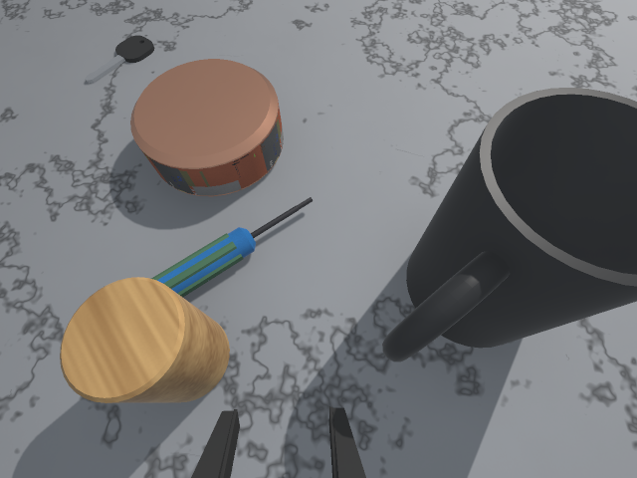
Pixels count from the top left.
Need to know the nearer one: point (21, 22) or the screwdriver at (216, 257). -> The screwdriver at (216, 257).
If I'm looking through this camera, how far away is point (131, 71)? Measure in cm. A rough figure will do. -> 26 centimetres.
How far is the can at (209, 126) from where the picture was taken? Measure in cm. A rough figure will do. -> 18 centimetres.
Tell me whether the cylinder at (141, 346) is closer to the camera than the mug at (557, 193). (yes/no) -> Yes.
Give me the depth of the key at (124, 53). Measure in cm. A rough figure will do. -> 26 centimetres.
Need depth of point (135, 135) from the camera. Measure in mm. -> 183 millimetres.
